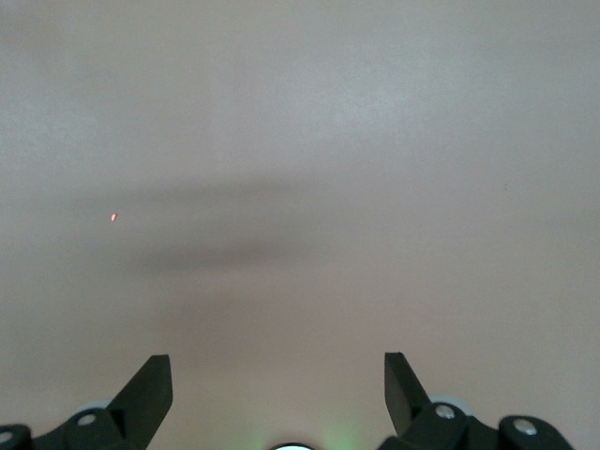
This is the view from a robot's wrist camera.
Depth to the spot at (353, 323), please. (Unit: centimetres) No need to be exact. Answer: About 65 centimetres
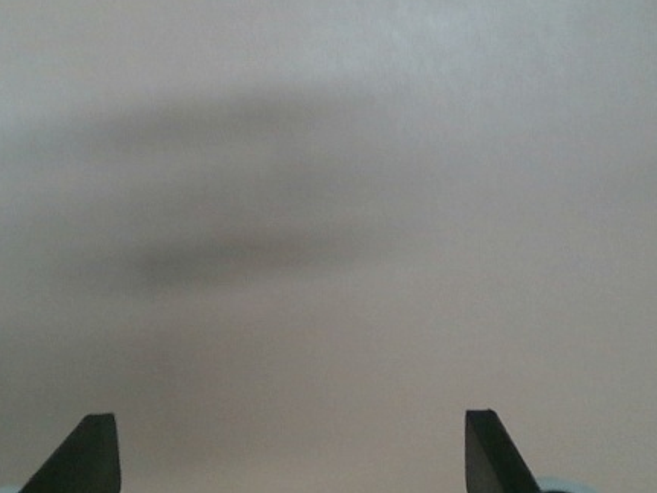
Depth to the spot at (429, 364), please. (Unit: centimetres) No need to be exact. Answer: About 49 centimetres
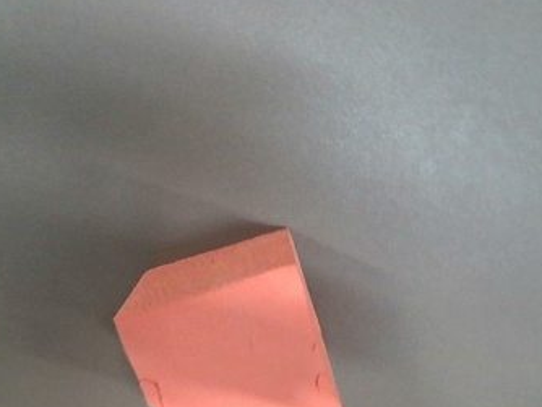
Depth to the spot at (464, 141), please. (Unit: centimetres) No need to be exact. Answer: About 25 centimetres
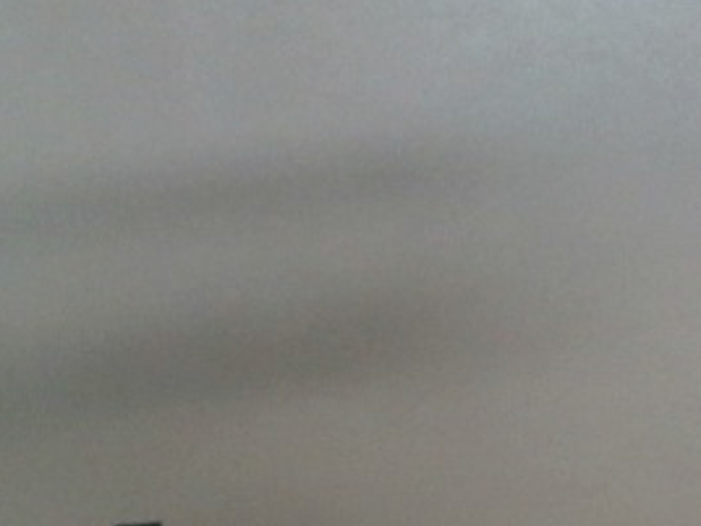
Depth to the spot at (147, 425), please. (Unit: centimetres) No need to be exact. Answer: About 65 centimetres
